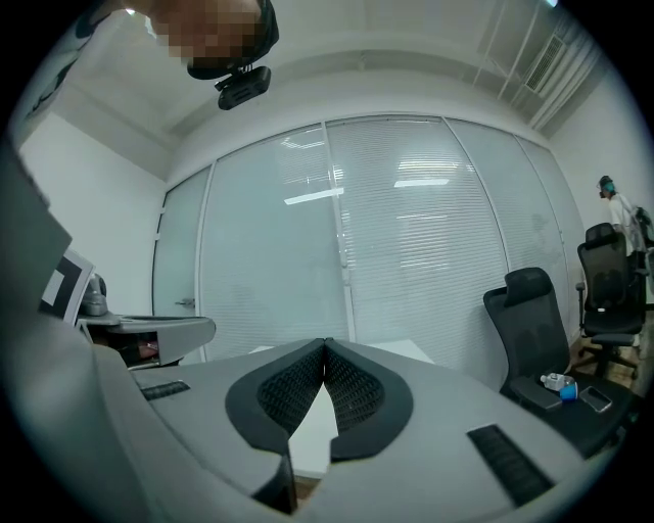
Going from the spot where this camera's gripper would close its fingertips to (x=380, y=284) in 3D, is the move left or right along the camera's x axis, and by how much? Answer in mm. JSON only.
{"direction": "right", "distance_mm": 283}

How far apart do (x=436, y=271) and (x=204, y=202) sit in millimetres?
1715

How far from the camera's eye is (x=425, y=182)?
2.641 ft

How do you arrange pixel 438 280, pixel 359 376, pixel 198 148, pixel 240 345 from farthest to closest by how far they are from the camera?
pixel 198 148 > pixel 240 345 > pixel 438 280 > pixel 359 376

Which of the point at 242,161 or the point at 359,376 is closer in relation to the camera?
the point at 359,376

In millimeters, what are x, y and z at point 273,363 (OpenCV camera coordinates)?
(-29, 56, 73)

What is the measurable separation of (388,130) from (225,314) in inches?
68.30

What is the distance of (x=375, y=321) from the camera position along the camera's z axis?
2.410 ft

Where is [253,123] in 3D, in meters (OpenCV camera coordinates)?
(-0.734, -1.389, 1.171)

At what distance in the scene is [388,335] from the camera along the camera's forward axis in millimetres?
713

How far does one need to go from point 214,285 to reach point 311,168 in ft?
3.384

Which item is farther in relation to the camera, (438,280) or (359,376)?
(438,280)

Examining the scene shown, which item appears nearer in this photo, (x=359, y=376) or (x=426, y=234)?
(x=359, y=376)

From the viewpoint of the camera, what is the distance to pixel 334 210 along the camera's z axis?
0.861 m

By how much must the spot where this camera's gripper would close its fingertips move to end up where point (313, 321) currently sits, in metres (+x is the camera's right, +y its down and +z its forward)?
(-0.063, 0.269, 0.676)

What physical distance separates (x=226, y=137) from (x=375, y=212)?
1.732 m

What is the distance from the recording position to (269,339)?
0.799 meters

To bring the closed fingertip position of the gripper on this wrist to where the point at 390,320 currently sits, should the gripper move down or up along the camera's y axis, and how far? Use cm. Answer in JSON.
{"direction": "down", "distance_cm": 25.2}

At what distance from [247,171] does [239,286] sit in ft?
2.879

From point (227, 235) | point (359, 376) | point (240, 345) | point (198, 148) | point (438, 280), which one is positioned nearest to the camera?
point (359, 376)

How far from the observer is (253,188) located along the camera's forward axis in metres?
0.990

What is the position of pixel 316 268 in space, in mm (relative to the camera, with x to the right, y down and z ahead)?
(-55, 42, 825)

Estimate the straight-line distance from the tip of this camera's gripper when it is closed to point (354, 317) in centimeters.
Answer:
69.8

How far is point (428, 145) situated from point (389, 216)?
69.9 cm

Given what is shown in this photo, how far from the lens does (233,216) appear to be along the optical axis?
97.7cm

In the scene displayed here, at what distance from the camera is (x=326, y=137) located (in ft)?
3.180

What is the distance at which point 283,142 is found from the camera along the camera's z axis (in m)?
1.032
